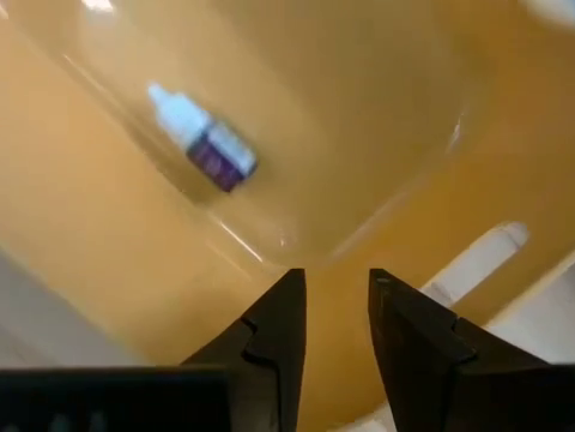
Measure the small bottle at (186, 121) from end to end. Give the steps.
Physical size ≈ 5.4 cm
Endpoints: (150, 85), (244, 179)
Size in the image = √((244 − 150)² + (179 − 85)²) = 133 px
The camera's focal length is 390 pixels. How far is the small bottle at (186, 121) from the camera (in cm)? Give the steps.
Distance = focal length × physical size / size in the image = 390 × 5.4 / 133 = 15.8 cm
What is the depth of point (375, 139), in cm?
16.3
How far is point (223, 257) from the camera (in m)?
0.16
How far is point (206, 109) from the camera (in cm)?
15.8
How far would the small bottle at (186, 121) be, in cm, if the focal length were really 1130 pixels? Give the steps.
Distance = focal length × physical size / size in the image = 1130 × 5.4 / 133 = 45.9 cm
